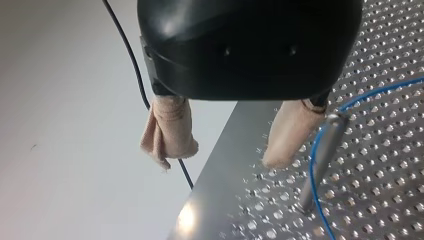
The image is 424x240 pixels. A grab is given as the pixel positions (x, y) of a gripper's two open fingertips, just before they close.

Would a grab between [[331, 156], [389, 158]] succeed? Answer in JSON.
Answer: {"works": false, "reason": "finger_hits_object"}

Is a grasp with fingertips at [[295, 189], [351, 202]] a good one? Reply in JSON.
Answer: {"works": false, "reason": "misses"}

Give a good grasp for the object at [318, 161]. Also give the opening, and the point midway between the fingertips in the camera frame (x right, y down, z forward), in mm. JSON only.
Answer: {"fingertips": [[300, 152], [357, 157]], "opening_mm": 35, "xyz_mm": [73, 17, 198]}

